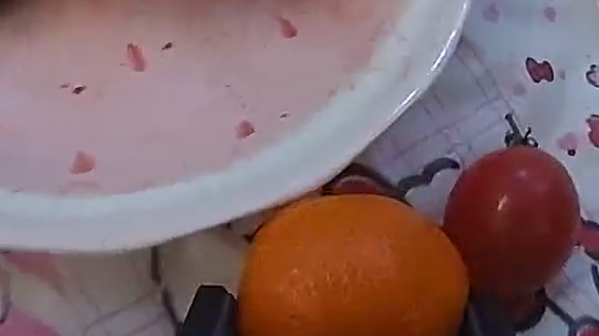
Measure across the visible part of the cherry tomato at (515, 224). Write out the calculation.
Real size ~ 3.0 cm
Edge pixels: (461, 174), (561, 266)
Size in the image = sqrt((561 - 461)**2 + (266 - 174)**2) = 136 px
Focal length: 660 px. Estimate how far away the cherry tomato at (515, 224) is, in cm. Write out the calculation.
Depth = focal length * real size / size in the image = 660 * 3.0 / 136 = 14.6 cm
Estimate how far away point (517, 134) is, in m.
0.166
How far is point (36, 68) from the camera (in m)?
0.154
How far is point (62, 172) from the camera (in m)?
0.136
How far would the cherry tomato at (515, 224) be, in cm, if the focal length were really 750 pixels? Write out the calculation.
Depth = focal length * real size / size in the image = 750 * 3.0 / 136 = 16.5 cm
